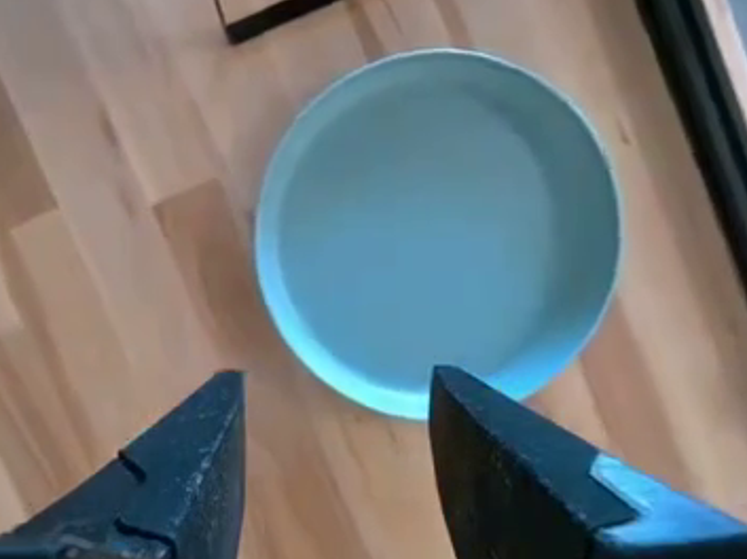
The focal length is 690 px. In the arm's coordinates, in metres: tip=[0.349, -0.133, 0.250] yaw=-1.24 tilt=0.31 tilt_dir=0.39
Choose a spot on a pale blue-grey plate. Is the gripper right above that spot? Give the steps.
Pale blue-grey plate: pixel (441, 212)
Where the gripper would land: (307, 293)
Error right in the picture: about 0.071 m
Error up in the picture: about 0.043 m
Picture right, in the arm's axes = (cos(yaw), sin(yaw)) = (cos(-1.24), sin(-1.24)) = (0.325, -0.946)
Picture up, in the arm's axes = (-sin(yaw), cos(yaw)) = (0.946, 0.325)
Move = error right * picture right + error up * picture up = 0.071 * (0.325, -0.946) + 0.043 * (0.946, 0.325) = (0.064, -0.053) m
Target = tip + move = (0.349, -0.133) + (0.064, -0.053) = (0.413, -0.186) m
Distance to move = sqrt(0.064^2 + (-0.053)^2) = 0.083 m
Lined up (within 0.02 m)? 0.083 >= 0.02, so no
